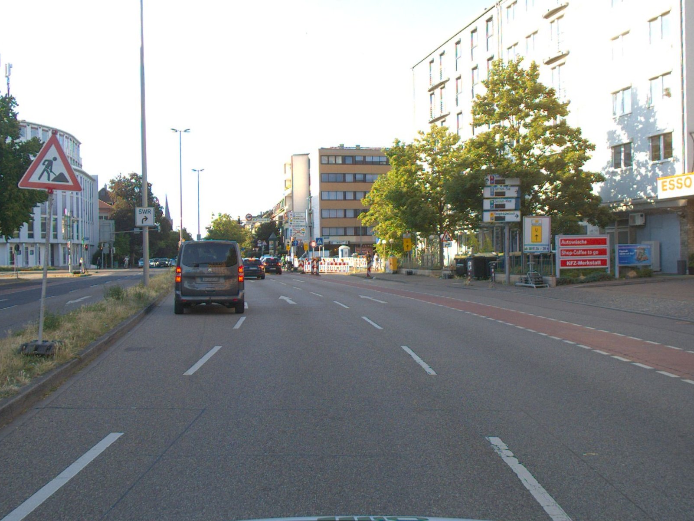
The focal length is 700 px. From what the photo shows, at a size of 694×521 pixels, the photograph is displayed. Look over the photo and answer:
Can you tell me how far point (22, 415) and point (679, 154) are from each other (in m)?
33.3

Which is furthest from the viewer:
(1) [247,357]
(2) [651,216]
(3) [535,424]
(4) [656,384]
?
(2) [651,216]

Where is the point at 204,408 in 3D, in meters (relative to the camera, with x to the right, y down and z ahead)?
(-1.43, 1.43, 7.05)

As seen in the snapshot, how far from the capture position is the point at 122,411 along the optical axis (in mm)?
6866

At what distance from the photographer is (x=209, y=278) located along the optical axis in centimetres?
1778

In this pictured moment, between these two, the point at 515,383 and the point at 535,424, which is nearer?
the point at 535,424

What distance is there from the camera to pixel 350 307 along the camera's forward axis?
20952 millimetres

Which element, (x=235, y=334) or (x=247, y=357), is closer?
(x=247, y=357)

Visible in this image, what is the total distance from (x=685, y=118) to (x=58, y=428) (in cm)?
3346

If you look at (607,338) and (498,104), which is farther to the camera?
(498,104)

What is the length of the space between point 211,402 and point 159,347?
461 cm

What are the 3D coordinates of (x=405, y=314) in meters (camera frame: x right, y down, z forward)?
(1.52, 1.35, 18.28)

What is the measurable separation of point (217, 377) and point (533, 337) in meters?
6.83

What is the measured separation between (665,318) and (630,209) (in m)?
18.8

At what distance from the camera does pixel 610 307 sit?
21316 millimetres

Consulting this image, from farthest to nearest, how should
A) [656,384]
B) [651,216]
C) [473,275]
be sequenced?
[473,275] → [651,216] → [656,384]

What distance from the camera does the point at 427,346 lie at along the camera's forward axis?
11.9m

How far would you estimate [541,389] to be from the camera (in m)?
8.08

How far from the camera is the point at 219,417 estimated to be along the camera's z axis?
22.1 ft

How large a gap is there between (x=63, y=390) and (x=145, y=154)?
2193cm

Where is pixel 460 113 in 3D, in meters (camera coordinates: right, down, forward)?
(9.53, -11.75, 59.00)

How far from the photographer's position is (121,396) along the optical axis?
765 cm

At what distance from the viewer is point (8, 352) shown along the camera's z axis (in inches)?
361
